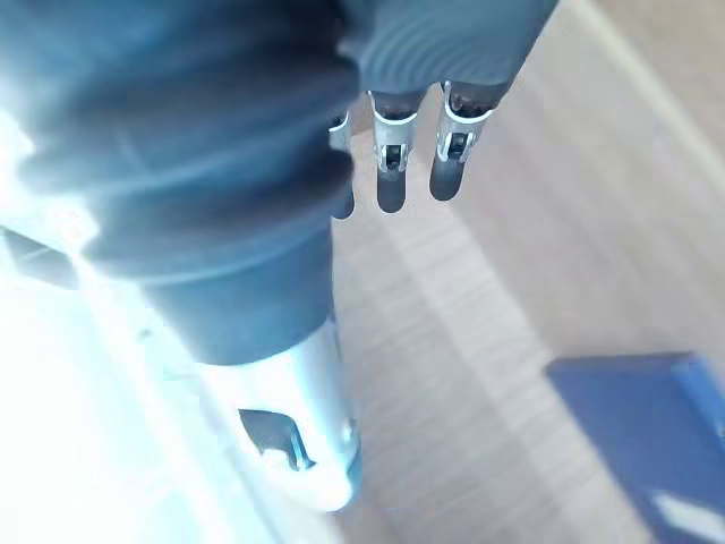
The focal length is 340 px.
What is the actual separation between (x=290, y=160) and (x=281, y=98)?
0.45 inches

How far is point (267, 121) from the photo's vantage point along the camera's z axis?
2.09 inches

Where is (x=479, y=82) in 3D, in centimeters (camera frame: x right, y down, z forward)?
(2.6, -4.2, 7.1)

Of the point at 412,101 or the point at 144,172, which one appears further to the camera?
the point at 412,101

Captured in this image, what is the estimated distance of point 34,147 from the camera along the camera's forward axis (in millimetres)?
55

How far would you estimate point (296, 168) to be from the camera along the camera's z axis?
0.065 metres

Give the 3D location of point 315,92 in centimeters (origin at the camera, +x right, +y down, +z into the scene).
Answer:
(-0.6, -3.2, 5.8)

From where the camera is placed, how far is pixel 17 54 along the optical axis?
47 mm

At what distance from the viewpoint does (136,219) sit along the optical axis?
0.200ft

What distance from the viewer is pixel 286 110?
54 mm

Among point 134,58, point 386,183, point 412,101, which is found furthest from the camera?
point 386,183

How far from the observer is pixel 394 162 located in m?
0.145

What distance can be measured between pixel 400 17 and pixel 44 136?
0.060 meters

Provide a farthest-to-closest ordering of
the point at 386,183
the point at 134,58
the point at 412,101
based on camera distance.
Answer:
the point at 386,183
the point at 412,101
the point at 134,58

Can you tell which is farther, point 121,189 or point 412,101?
point 412,101

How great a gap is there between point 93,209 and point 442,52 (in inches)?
2.69

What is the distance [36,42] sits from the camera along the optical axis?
0.045 meters

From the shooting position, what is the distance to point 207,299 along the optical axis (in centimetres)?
9.8

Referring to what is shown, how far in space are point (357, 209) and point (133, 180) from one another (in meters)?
0.521

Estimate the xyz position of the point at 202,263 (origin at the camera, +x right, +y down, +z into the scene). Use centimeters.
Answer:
(-2.8, -0.4, 6.5)

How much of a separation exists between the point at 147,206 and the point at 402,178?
4.73 inches

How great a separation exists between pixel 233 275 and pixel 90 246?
0.112 feet

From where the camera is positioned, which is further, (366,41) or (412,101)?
(412,101)
